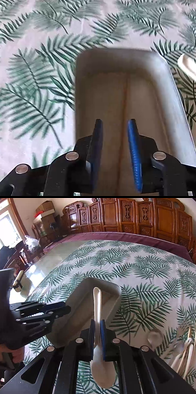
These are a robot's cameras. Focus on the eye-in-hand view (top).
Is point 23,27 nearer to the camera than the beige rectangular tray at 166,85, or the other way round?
The beige rectangular tray at 166,85, I think.

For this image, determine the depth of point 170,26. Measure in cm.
Roughly 35.4 centimeters.

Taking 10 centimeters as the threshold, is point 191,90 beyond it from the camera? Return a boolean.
true

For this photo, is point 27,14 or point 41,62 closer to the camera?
The closer one is point 41,62.

